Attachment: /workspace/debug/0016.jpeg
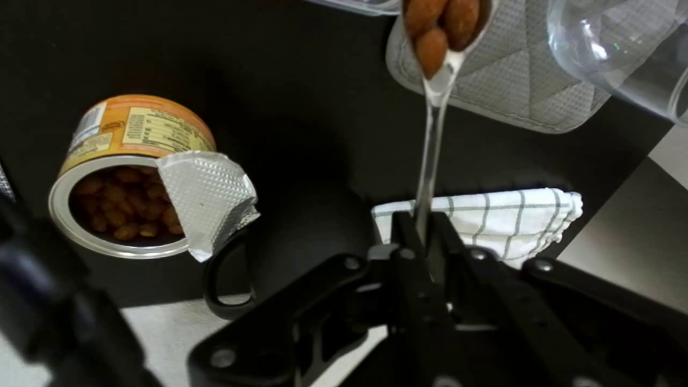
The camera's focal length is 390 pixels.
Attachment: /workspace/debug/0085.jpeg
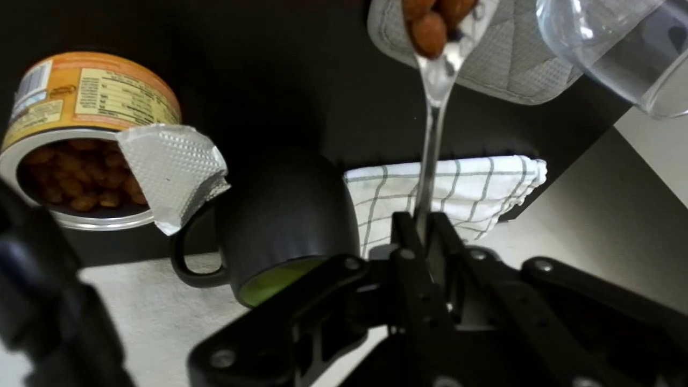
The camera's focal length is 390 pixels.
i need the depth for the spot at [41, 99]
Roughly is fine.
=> 19 cm
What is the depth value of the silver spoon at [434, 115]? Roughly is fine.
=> 15 cm
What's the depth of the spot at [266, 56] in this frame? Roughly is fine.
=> 24 cm
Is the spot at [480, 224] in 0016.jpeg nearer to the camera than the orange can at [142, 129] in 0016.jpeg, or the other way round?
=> The orange can at [142, 129] in 0016.jpeg
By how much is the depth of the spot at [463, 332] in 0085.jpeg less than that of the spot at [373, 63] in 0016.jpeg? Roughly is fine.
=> 17 cm
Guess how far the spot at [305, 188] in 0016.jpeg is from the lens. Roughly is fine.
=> 29 cm
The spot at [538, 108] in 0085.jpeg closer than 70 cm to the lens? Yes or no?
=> Yes
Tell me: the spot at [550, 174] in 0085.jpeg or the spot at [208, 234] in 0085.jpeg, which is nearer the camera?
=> The spot at [208, 234] in 0085.jpeg
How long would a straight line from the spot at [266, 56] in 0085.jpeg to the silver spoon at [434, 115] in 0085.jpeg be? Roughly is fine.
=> 14 cm
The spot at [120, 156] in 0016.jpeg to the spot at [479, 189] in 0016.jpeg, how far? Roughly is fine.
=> 31 cm
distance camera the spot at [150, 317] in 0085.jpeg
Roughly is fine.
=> 37 cm
